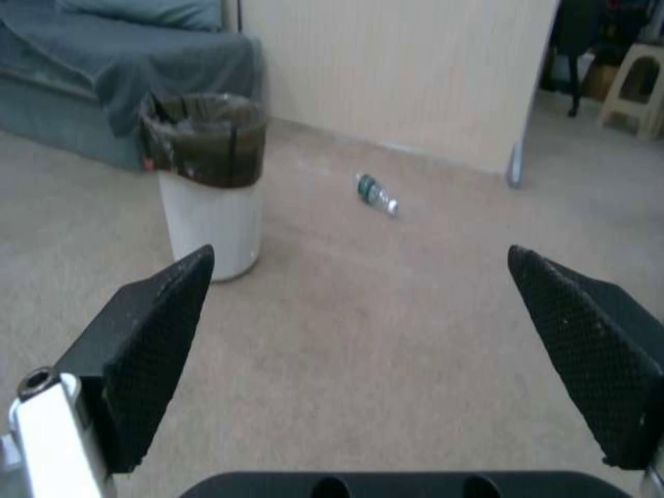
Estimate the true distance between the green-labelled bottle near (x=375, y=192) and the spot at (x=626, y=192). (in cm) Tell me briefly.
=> Best guess: 111.1 centimetres.
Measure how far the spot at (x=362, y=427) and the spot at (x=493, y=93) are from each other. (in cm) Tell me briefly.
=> Just about 127.3 centimetres.
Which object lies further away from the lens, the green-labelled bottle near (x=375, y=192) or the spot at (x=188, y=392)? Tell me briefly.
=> the green-labelled bottle near (x=375, y=192)
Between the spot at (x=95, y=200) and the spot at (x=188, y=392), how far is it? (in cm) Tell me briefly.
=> My estimate is 67.3 centimetres.
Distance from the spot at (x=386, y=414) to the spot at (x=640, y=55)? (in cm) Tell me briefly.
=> I get 288.7 centimetres.
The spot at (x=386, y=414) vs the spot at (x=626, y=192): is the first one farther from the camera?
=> no
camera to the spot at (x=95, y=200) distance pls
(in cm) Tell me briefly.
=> It's roughly 92.9 centimetres from the lens.
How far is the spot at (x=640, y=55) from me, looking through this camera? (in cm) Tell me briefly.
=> I'd estimate 224.2 centimetres.
